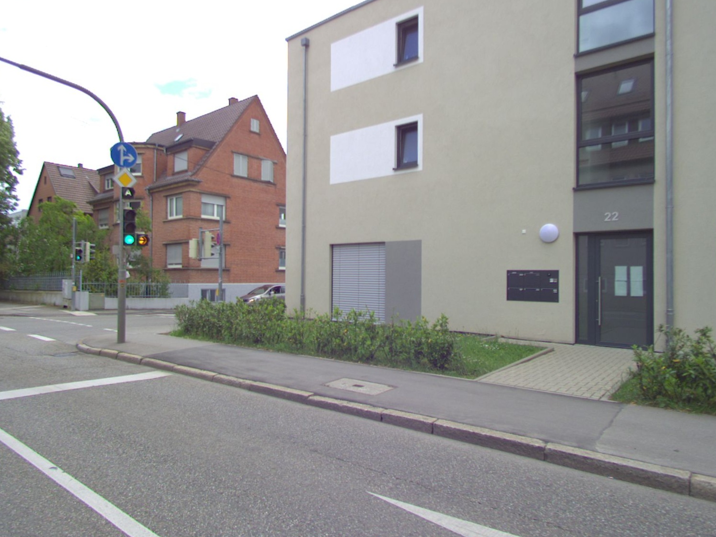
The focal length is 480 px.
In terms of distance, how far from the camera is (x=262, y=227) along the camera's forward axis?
31.1 metres

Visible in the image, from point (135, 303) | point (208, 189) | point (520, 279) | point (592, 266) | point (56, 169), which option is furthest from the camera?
point (56, 169)

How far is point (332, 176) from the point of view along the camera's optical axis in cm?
1488

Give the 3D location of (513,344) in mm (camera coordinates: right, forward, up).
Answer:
(2993, 9577, -1424)

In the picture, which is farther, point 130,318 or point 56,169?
point 56,169

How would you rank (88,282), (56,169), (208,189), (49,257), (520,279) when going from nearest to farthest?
(520,279) < (88,282) < (208,189) < (49,257) < (56,169)

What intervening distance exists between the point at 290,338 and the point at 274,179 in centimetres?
2299

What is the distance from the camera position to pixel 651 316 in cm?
1005

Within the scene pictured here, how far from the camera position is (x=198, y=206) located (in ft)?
89.1

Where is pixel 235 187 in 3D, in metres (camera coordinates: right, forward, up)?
(-7.69, 29.30, 4.93)

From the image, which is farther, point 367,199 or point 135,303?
point 135,303

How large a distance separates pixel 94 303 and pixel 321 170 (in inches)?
564

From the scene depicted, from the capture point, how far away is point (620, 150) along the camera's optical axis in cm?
1495

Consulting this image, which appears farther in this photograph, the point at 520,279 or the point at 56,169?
the point at 56,169

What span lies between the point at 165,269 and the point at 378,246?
61.0 feet

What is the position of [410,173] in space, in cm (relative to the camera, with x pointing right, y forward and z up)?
(141, 1319, 251)

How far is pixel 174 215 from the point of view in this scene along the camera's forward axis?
27.9m

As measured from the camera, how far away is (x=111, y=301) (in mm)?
22931

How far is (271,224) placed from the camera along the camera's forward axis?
31.7m

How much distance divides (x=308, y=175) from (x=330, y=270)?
3157 millimetres

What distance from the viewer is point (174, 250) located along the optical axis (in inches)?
1090

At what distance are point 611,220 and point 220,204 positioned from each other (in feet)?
75.7

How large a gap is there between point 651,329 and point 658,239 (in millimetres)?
1759
